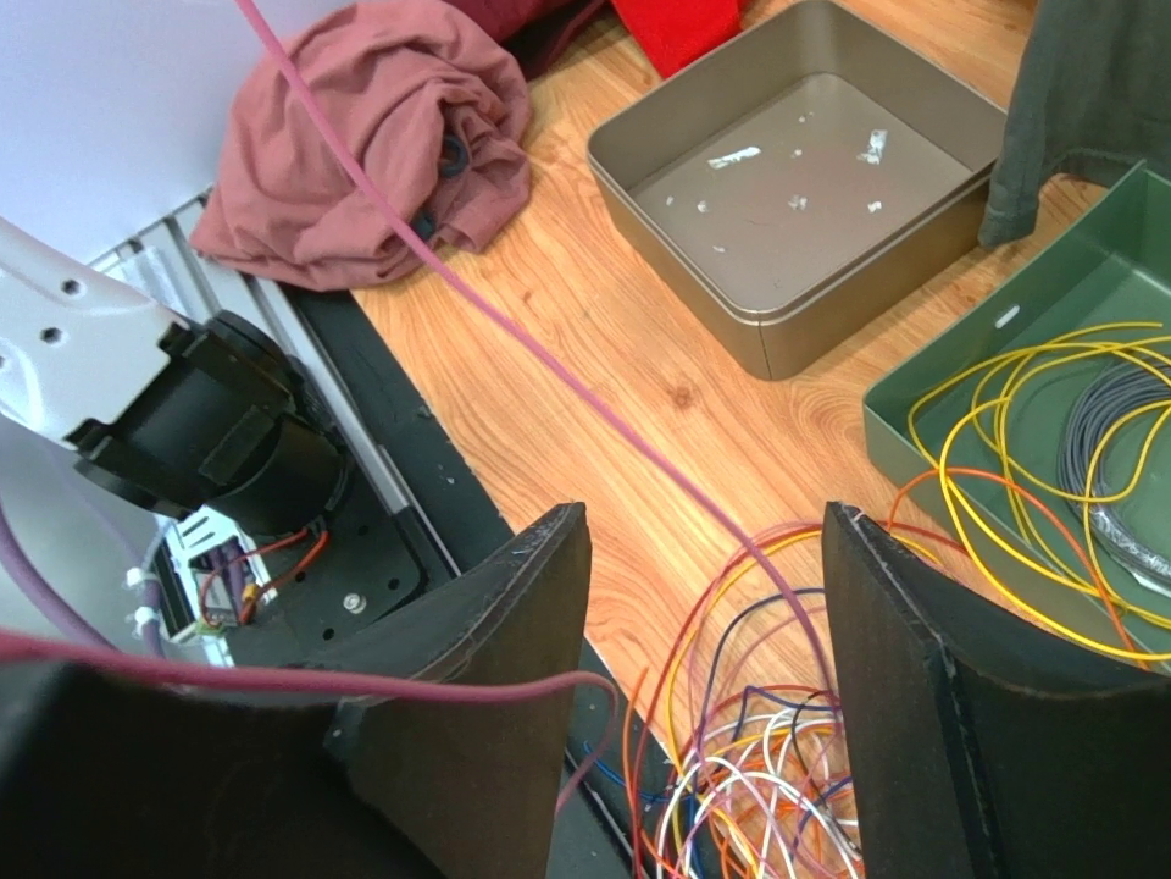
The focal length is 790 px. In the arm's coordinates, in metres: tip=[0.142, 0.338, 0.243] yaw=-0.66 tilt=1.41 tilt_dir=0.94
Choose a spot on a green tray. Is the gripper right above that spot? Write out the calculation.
Green tray: pixel (1071, 248)
Spot straight below the gripper: (805, 733)
Gap right in the image: about 0.145 m
Gap up in the image: about 0.206 m
Image right, in the arm's axes = (cos(yaw), sin(yaw)) = (cos(-0.66), sin(-0.66)) = (0.790, -0.613)
Image up, in the arm's axes = (-sin(yaw), cos(yaw)) = (0.613, 0.790)
Move = gap right * image right + gap up * image up = 0.145 * (0.790, -0.613) + 0.206 * (0.613, 0.790) = (0.241, 0.074) m
Target = tip + move = (0.142, 0.338) + (0.241, 0.074) = (0.383, 0.412) m
Distance to move = sqrt(0.241^2 + 0.074^2) = 0.252 m
Lined up (within 0.02 m)? 0.252 >= 0.02, so no
